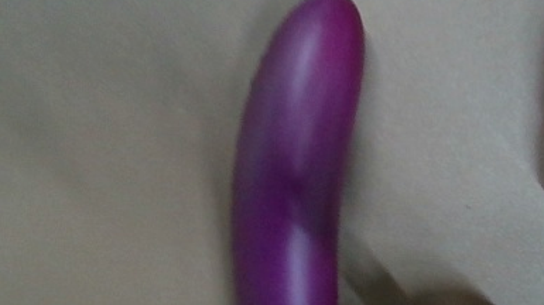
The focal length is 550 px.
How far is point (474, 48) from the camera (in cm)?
20.3
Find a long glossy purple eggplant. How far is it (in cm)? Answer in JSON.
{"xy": [303, 95], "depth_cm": 17.8}
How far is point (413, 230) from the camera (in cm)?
22.0
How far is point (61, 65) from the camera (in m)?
0.220
